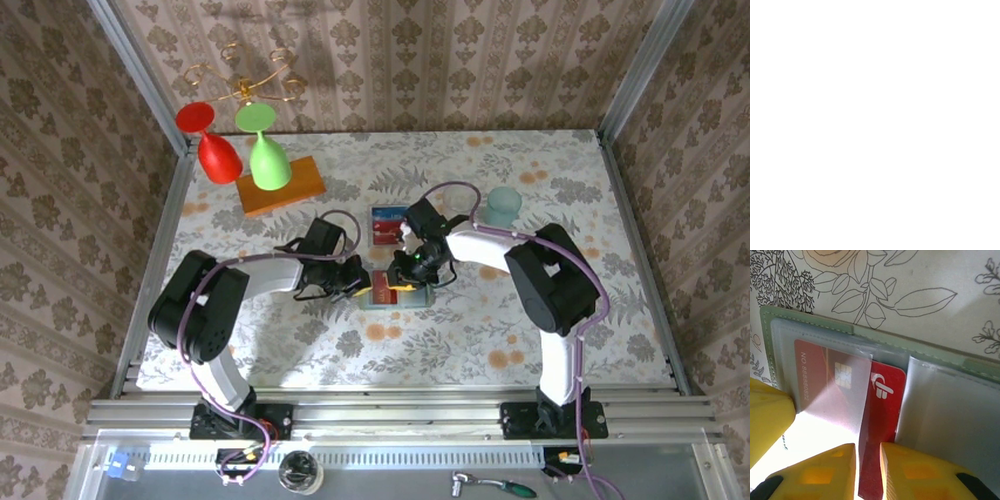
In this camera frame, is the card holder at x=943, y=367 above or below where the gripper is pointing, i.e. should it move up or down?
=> up
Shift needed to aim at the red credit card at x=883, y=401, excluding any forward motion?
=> 0.006 m right and 0.026 m up
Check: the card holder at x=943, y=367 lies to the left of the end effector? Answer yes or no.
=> no
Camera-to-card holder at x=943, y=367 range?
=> approximately 0.068 m
